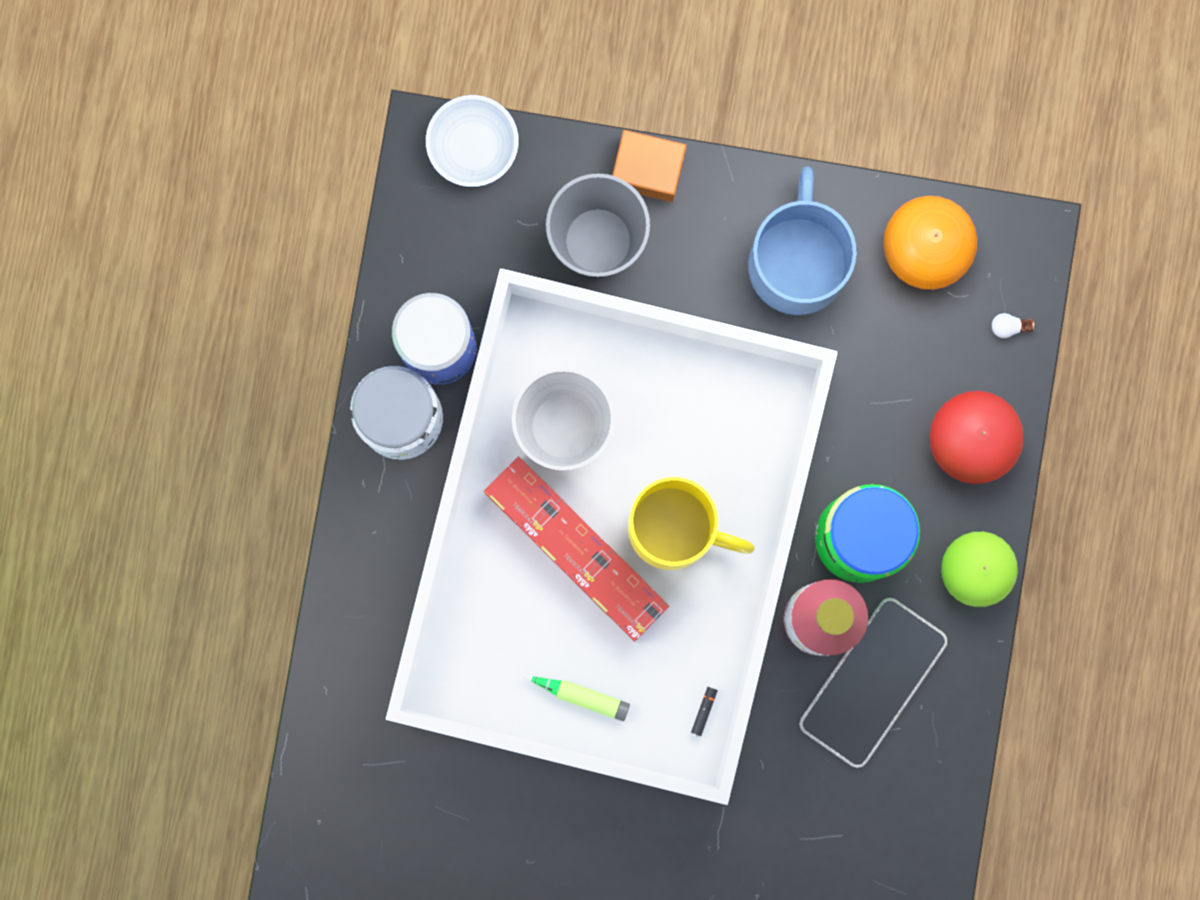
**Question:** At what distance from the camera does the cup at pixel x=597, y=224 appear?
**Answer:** 2.32 m.

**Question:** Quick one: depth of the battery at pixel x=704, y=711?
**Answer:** 2.28 m or so.

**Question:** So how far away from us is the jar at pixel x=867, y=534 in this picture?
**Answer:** Somewhere near 2.17 m.

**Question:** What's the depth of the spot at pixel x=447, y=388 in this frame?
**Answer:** 2.32 m or so.

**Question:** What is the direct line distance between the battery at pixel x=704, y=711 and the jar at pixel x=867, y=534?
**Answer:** Straight line: 0.23 m.

